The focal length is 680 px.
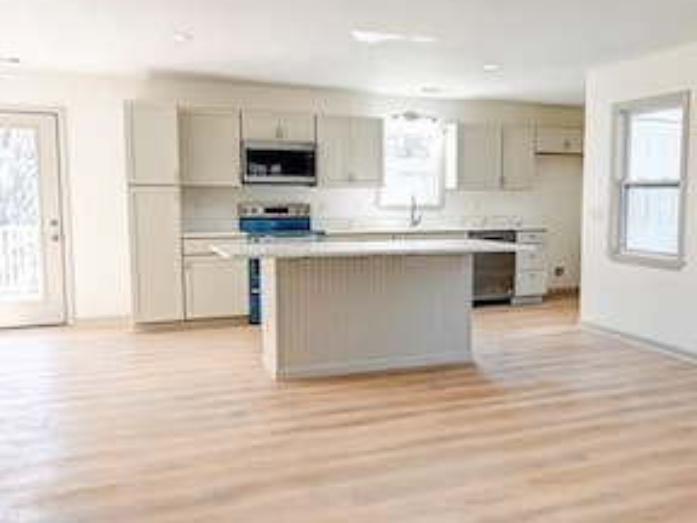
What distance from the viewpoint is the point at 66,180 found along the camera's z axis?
6.64 meters

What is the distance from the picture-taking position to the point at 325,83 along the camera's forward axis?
6823 millimetres

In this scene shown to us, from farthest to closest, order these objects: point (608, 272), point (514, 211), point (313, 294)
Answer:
point (514, 211), point (608, 272), point (313, 294)

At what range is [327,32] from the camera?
464 centimetres

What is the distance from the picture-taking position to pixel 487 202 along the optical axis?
7.99m

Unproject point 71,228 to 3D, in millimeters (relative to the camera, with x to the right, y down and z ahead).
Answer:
(-2546, -304, 6720)

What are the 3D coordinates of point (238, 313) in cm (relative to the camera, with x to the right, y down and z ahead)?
(-102, 50, 673)

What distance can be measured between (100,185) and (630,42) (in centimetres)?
489

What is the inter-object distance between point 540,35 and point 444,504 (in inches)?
129

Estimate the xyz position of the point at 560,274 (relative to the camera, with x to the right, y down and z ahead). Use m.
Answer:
(2.68, 0.17, 8.22)

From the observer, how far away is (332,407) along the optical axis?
4036mm

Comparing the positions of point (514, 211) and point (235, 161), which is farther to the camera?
point (514, 211)

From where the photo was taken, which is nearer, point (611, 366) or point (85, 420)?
point (85, 420)

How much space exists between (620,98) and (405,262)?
7.99 feet

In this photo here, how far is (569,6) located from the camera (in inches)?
152

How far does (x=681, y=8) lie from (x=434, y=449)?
9.70 ft

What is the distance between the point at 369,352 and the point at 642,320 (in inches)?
91.4

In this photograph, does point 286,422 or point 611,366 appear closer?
point 286,422

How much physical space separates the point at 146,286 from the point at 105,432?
281 cm

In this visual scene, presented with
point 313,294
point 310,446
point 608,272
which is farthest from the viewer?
point 608,272

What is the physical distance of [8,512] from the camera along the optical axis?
2864 mm

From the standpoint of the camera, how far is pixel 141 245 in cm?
642

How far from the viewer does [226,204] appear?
7.05m
